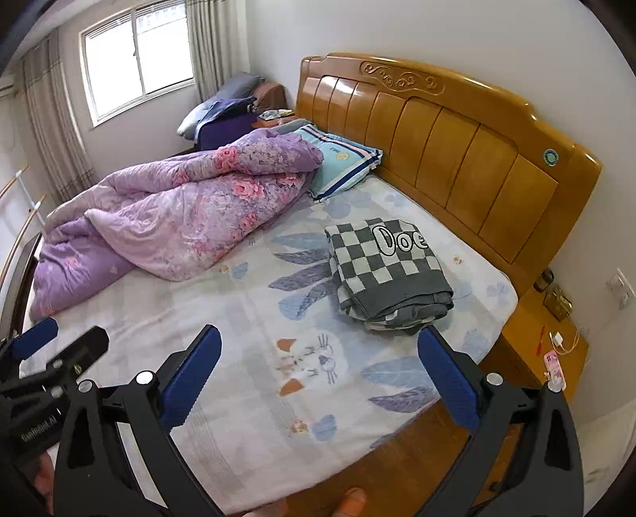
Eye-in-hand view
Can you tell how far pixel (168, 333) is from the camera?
about 60.0 cm
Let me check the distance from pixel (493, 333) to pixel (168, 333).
about 97.2 cm
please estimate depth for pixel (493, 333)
about 58.2 cm
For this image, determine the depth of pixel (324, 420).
about 47.2 cm
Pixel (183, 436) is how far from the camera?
about 40.5 cm
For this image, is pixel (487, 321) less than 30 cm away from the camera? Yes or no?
no
